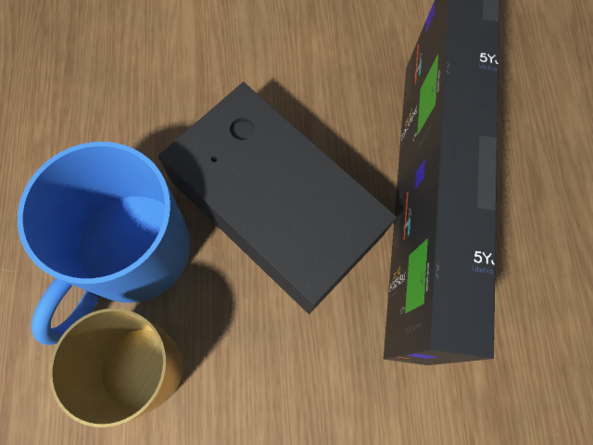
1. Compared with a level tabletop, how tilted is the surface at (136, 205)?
roughly 0 degrees
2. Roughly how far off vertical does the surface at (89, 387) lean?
roughly 4 degrees
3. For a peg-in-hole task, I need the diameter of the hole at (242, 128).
roughly 17mm
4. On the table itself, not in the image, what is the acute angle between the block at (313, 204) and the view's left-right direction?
roughly 44 degrees
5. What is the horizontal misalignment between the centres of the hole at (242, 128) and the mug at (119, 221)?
roughly 107mm
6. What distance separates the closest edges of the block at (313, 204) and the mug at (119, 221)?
roughly 11mm
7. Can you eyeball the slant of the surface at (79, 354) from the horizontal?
roughly 88 degrees
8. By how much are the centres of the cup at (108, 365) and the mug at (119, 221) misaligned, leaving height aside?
roughly 86mm
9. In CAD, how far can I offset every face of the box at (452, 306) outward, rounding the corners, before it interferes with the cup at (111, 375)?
roughly 134mm
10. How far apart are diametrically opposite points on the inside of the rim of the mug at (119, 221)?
roughly 79mm
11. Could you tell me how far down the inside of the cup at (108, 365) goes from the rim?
roughly 71mm
